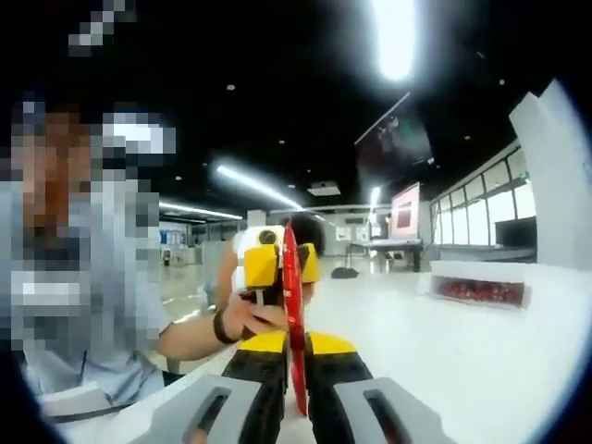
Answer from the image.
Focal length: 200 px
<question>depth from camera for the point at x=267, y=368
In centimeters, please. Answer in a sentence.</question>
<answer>The distance from the camera to the point at x=267, y=368 is 6.9 cm.</answer>
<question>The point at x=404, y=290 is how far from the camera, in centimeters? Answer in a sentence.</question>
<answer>The camera sees the point at x=404, y=290 at a depth of 44.8 cm.</answer>
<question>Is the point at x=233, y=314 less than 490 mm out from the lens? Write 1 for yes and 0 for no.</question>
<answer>1</answer>
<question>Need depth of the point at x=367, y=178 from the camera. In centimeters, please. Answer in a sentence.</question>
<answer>In this image, the depth of the point at x=367, y=178 is roughly 101.8 cm.</answer>
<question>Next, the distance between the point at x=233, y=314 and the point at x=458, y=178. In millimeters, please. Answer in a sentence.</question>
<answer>The segment joining the point at x=233, y=314 and the point at x=458, y=178 has a length of 5294 mm.</answer>
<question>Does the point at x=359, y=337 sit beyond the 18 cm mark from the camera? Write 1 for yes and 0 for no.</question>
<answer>1</answer>
